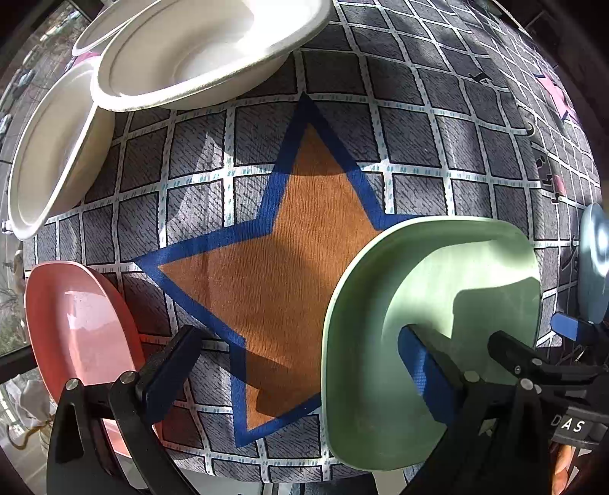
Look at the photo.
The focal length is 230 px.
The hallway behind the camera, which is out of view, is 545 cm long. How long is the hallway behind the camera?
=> The hallway is 545 cm long.
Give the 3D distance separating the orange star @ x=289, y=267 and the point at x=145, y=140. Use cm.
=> 14.9 cm
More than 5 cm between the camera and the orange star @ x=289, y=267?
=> yes
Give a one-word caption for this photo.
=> Tableware
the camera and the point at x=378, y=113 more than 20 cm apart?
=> no
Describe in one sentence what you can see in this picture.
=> Black gripper fingers are positioned over a table with a dark patterned cloth decorated with a star, with white bowls, a reddish-pink dish and a light green dish on it.
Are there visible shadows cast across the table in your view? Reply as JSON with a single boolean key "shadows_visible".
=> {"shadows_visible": true}
